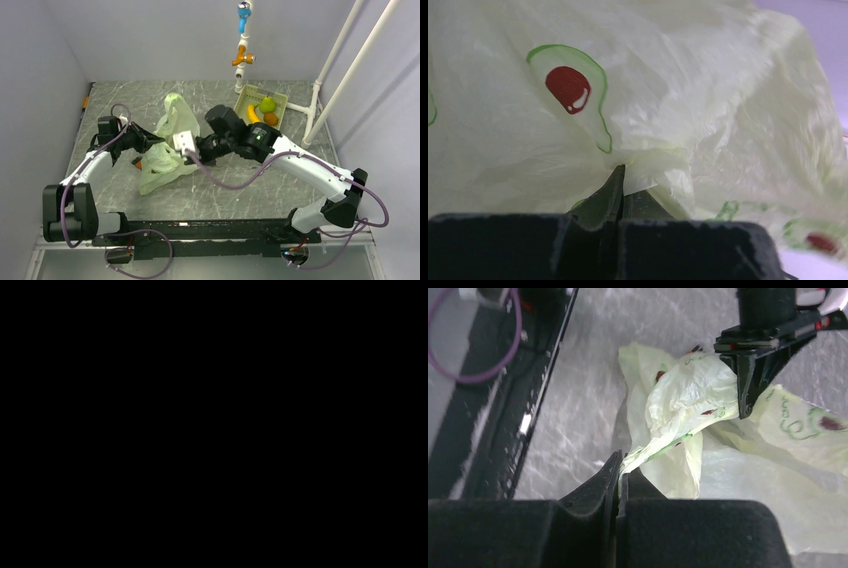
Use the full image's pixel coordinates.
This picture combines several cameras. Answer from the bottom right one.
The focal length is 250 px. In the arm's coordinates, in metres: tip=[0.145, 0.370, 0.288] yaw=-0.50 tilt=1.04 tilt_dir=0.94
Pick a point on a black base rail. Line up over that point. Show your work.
Black base rail: pixel (526, 404)
Where the gripper would land: (593, 463)
Error right in the image ≈ -0.106 m
Error up in the image ≈ 0.092 m
Image right, in the arm's axes = (cos(yaw), sin(yaw)) = (cos(-0.50), sin(-0.50)) = (0.878, -0.479)
Image up, in the arm's axes = (-sin(yaw), cos(yaw)) = (0.479, 0.878)
Move = error right × image right + error up × image up = -0.106 × (0.878, -0.479) + 0.092 × (0.479, 0.878) = (-0.049, 0.132) m
New position = tip + move = (0.145, 0.370) + (-0.049, 0.132) = (0.096, 0.502) m
Distance to move = √((-0.049)² + 0.132²) = 0.141 m
Lined up to begin with (within 0.02 m)? 0.141 ≥ 0.02, so no
